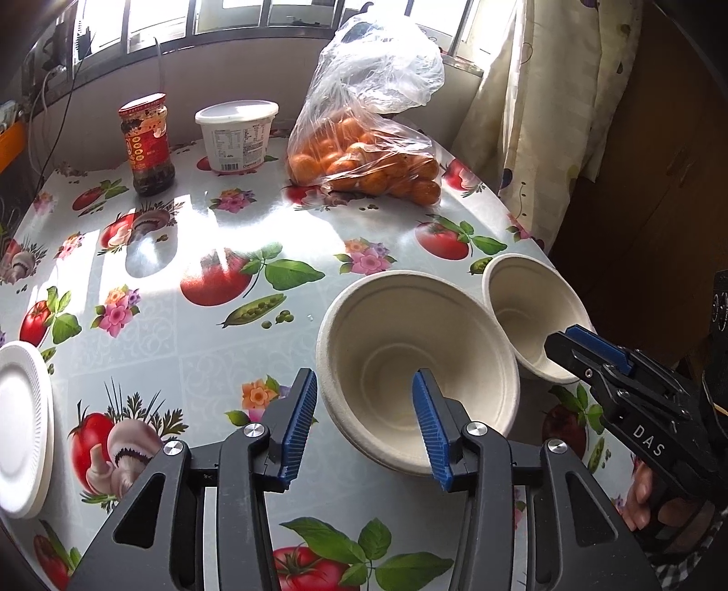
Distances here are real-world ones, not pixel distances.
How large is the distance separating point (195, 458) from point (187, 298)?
0.180 metres

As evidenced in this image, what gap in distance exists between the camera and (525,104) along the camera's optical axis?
336mm

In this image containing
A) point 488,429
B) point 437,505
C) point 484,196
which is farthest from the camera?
point 484,196

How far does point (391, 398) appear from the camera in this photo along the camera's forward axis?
190 mm

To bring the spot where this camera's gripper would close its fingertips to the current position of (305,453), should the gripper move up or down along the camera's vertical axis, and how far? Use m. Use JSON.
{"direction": "down", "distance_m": 0.059}

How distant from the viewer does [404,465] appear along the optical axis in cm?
11.6

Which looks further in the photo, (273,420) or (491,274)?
(491,274)

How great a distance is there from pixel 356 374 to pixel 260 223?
0.630 feet

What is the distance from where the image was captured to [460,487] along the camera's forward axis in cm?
6.3

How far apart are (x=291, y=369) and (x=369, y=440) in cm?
8.9

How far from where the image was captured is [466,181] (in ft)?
1.259

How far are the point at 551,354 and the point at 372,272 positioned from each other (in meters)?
0.171

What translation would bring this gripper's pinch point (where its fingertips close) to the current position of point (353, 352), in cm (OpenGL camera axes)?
(-0.5, 0.4, -5.1)

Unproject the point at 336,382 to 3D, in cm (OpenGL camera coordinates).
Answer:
(-1.4, -4.1, -14.6)

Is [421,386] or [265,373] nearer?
[421,386]

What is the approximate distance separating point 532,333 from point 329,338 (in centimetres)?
21.7

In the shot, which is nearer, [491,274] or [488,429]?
[488,429]

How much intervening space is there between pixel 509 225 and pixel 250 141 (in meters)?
0.371

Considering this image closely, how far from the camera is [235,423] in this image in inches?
6.24

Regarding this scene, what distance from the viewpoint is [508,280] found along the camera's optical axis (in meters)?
0.243

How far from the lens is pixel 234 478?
0.056 metres

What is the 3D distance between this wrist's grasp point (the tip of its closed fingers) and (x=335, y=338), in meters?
0.036

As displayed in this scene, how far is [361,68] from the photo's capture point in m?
0.232

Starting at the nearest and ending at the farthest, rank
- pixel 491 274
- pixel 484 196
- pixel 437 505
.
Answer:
1. pixel 437 505
2. pixel 491 274
3. pixel 484 196

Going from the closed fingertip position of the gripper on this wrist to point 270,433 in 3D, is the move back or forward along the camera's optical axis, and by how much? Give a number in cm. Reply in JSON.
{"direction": "back", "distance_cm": 5.4}

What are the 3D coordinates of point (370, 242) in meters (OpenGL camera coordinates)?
(0.009, 0.066, -0.286)

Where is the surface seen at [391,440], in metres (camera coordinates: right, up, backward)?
(0.018, -0.083, -0.158)
